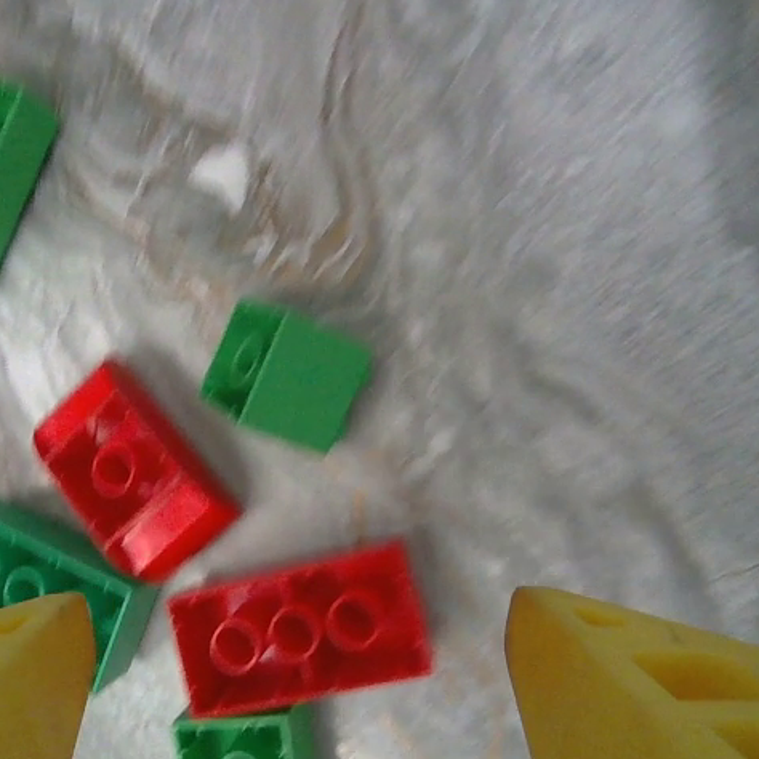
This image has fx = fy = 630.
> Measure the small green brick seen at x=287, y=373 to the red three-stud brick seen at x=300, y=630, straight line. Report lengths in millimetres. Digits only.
66
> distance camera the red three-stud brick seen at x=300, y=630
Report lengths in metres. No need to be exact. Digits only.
0.16
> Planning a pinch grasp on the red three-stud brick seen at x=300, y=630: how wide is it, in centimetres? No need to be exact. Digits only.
3
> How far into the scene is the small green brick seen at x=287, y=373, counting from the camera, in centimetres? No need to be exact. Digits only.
16
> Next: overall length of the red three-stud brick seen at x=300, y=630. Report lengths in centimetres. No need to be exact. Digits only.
6
